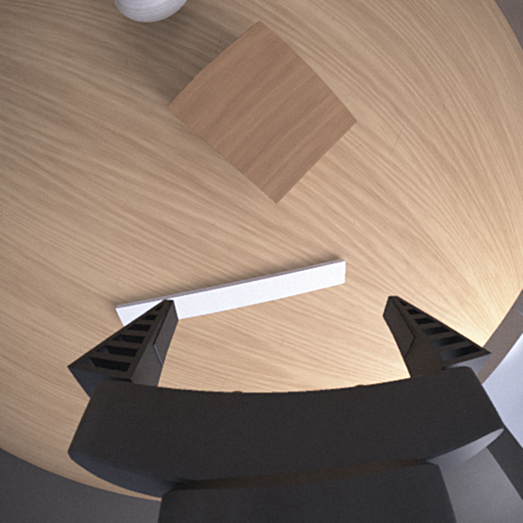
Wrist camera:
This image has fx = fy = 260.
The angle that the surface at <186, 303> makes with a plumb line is 90 deg.
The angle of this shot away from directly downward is 28 deg.
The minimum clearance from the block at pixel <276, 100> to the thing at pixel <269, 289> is 62 millimeters.
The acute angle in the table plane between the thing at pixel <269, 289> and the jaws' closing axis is 7 deg.
